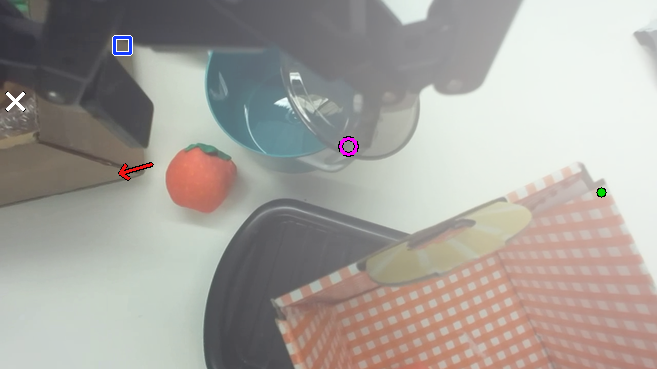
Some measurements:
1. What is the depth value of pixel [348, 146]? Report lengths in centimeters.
24 centimeters
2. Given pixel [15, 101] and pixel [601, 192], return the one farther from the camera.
pixel [15, 101]
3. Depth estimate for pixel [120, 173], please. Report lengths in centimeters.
30 centimeters
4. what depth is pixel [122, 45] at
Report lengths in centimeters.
32 centimeters
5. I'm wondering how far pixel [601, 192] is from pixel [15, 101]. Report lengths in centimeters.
38 centimeters
